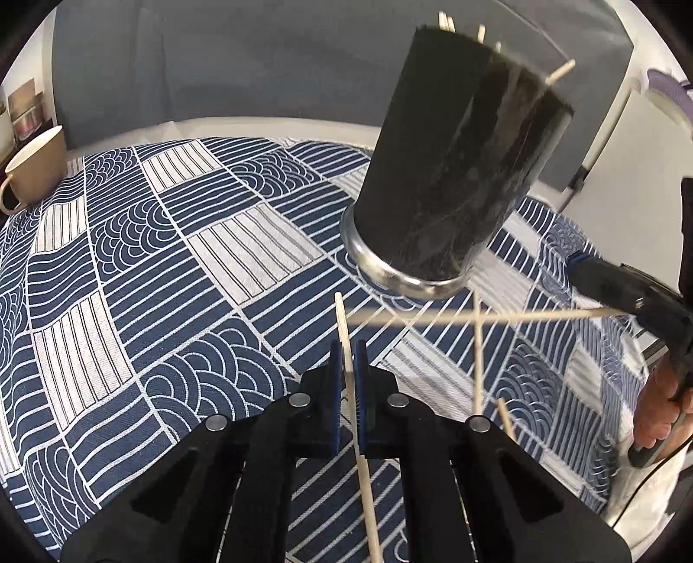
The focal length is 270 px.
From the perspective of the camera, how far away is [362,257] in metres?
0.189

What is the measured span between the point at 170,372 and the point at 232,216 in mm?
125

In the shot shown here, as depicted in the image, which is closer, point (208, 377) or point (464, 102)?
point (464, 102)

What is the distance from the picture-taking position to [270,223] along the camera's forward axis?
19.4 centimetres

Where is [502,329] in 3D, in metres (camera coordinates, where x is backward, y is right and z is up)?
(-0.186, 0.125, -0.039)

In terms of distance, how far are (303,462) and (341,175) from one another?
0.818ft

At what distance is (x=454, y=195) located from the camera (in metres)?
0.130

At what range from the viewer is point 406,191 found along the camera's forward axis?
14.4cm

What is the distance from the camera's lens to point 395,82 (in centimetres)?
30.8

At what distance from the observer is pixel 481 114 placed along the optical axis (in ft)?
0.308

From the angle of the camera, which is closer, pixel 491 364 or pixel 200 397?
pixel 200 397

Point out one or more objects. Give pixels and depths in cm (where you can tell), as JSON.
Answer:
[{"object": "beige mug", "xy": [33, 167]}, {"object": "blue-and-white patterned cloth", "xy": [173, 269], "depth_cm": 14.9}, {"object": "grey wall", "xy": [260, 56]}]

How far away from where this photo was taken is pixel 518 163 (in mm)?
108

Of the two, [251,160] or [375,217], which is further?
[251,160]

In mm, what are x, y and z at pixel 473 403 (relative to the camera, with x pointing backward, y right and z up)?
(-142, 80, -77)

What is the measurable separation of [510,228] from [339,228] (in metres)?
0.235

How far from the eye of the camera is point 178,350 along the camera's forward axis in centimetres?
12.0

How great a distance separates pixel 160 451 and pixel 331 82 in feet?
1.377
